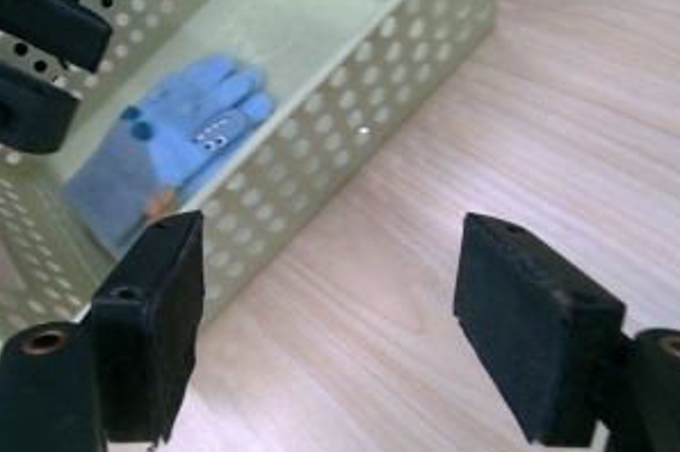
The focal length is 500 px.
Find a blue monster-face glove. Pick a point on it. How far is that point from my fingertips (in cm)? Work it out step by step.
Where the fingertips would meet: at (321, 238), depth ≈ 11.2 cm
Blue monster-face glove: at (174, 135), depth ≈ 28.9 cm
Ahead = object depth - fingertip depth = 28.9 - 11.2 = 17.7 cm
Right of the fingertips ≈ -7.1 cm
Down from the fingertips ≈ -4.9 cm
Distance = sqrt(ahead^2 + right^2 + down^2) = sqrt(17.7^2 + (-7.1)^2 + (-4.9)^2) = 19.7 cm
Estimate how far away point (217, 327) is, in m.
0.26
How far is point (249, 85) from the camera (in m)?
0.30
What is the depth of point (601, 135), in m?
0.22
